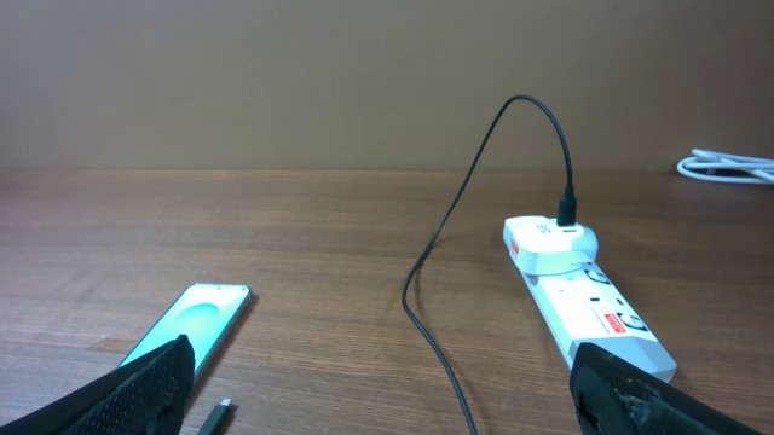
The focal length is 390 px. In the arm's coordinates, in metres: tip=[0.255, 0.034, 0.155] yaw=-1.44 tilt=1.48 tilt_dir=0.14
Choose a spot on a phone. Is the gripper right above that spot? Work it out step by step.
Phone: at (206, 309)
Spot straight below the gripper: below the picture
Offset right in the picture ≈ -0.172 m
Offset up in the picture ≈ 0.199 m
Picture right, in the arm's axes = (cos(yaw), sin(yaw)) = (cos(-1.44), sin(-1.44)) = (0.130, -0.991)
Picture up, in the arm's axes = (-sin(yaw), cos(yaw)) = (0.991, 0.130)
Move = offset right · picture right + offset up · picture up = -0.172 · (0.130, -0.991) + 0.199 · (0.991, 0.130) = (0.175, 0.196) m
Target = tip + move = (0.255, 0.034) + (0.175, 0.196) = (0.430, 0.230) m
Length of the move = √(0.175² + 0.196²) = 0.263 m
Lined up (within 0.02 m)? 0.263 ≥ 0.02, so no
